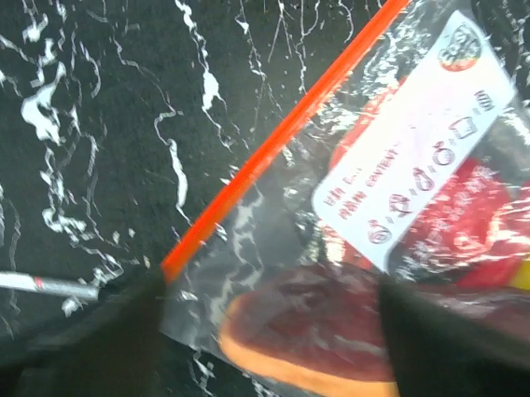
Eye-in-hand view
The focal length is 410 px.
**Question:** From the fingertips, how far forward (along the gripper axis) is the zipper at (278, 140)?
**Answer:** 15.4 centimeters

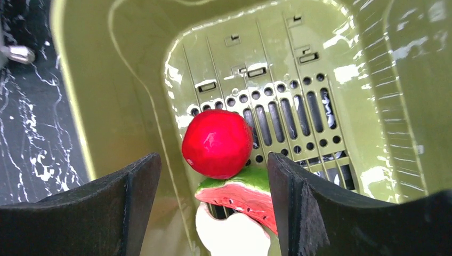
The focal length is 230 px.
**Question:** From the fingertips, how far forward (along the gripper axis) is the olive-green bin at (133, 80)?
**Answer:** 10.2 centimeters

